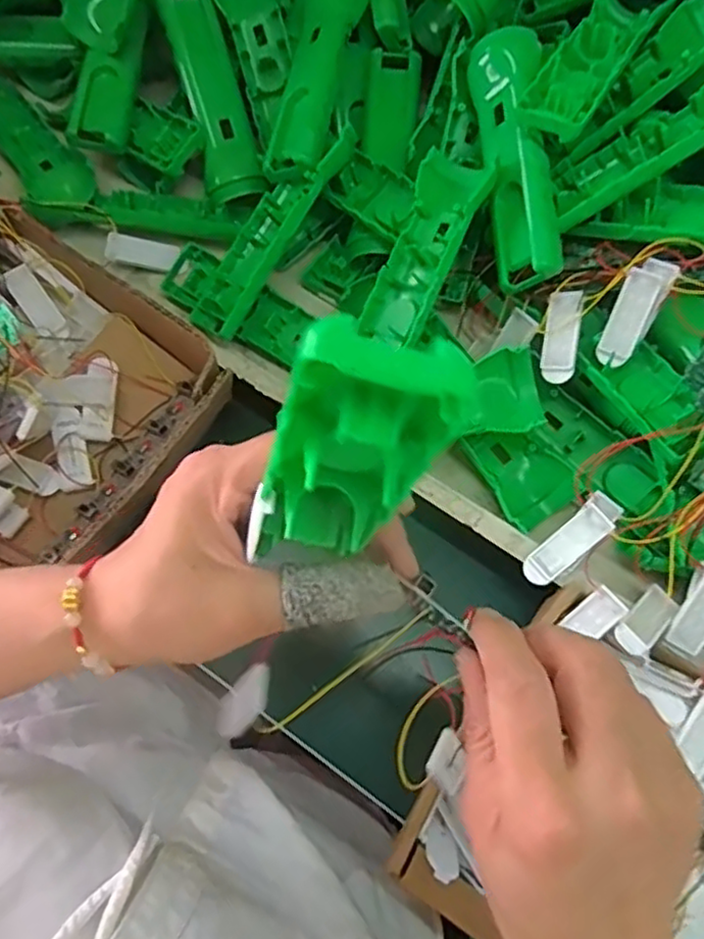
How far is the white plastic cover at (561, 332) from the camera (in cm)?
43.2
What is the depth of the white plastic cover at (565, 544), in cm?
41.9
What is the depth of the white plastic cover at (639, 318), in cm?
42.0
